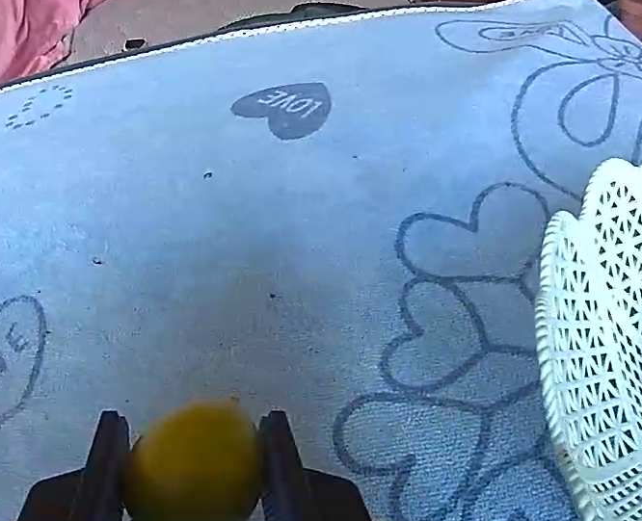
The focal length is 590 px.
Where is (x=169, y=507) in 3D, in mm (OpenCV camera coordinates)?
(-27, 46, 101)

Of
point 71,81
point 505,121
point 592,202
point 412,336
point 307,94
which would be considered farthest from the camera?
point 71,81

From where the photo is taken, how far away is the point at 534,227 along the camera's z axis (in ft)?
0.831

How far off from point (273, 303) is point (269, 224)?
0.166 feet

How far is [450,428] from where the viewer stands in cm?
18.7

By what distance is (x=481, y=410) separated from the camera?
19.0 centimetres

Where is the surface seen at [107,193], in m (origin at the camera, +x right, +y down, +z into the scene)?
(-0.116, -0.038, 0.310)

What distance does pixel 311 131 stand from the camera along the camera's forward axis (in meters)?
0.331

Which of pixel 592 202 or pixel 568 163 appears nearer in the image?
pixel 592 202

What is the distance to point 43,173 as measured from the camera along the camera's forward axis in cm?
33.5

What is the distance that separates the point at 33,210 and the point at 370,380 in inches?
8.54

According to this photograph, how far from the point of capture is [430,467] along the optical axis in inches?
6.97

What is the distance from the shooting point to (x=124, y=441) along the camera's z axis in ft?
0.361

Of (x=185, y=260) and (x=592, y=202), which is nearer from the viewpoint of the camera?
(x=592, y=202)

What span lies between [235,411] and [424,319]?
0.122 m

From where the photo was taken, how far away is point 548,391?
11.7 cm

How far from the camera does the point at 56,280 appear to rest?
26.0 centimetres

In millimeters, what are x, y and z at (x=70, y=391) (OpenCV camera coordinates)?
(-96, 51, 211)

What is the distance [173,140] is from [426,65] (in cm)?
17.4

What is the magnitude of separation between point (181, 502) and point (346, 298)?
0.142 metres

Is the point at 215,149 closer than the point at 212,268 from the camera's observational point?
No

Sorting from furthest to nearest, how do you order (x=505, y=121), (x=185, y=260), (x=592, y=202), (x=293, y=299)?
1. (x=505, y=121)
2. (x=185, y=260)
3. (x=293, y=299)
4. (x=592, y=202)

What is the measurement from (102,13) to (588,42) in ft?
6.041
